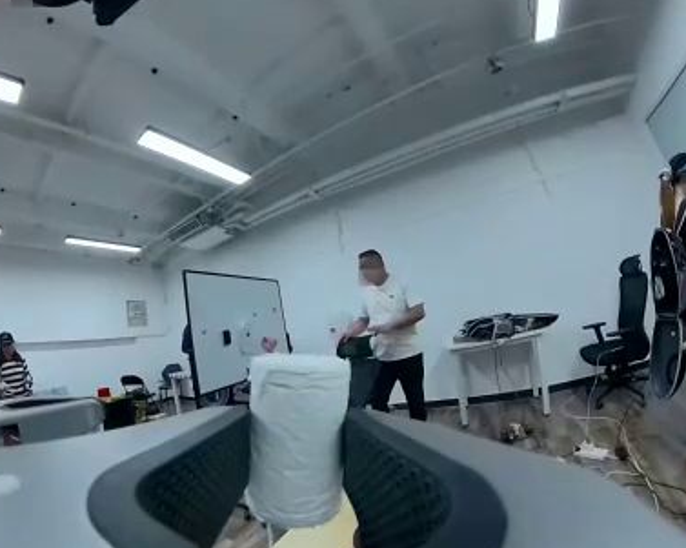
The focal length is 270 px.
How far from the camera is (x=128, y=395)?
3.271m

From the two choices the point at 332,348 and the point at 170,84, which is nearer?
the point at 170,84

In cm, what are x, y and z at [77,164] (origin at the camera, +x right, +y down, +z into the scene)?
(-308.8, -133.2, 221.3)

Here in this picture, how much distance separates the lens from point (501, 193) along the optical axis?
2.669 m

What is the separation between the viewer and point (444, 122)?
2.946m

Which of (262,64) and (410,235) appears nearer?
(262,64)

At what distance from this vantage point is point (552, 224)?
2432 mm

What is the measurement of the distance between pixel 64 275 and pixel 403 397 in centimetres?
575.0

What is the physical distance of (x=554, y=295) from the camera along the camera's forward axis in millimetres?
2400

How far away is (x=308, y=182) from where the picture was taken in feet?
11.858

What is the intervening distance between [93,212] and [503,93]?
5.736 metres

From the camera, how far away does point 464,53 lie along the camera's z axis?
7.934ft

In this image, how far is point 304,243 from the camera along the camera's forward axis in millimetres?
3662

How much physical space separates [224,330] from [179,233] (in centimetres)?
275.4

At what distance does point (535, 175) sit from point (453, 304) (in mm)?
1585

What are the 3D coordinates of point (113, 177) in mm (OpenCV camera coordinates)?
(-2902, -1273, 2681)

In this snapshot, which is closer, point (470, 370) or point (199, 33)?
point (199, 33)

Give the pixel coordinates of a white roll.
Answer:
(297,428)
